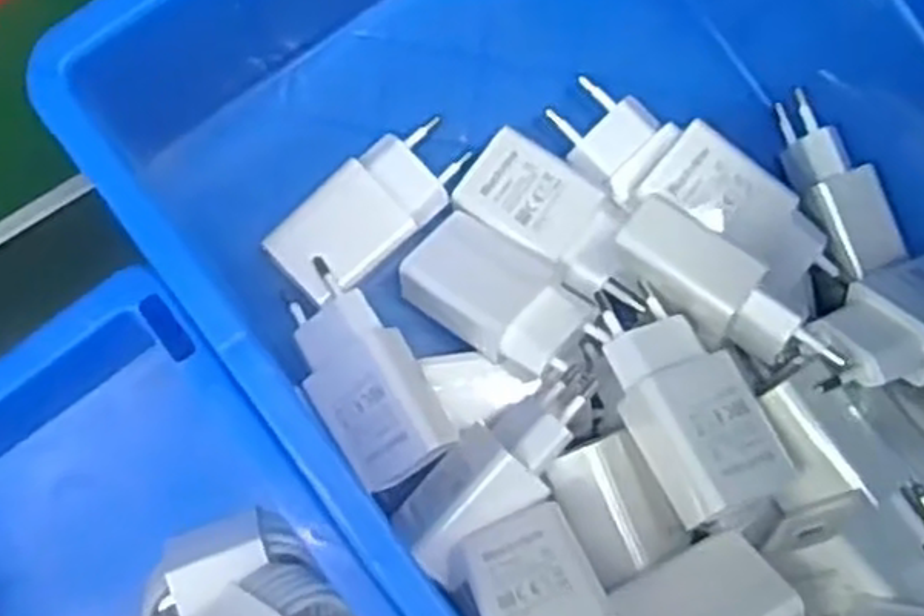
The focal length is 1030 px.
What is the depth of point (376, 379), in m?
0.35
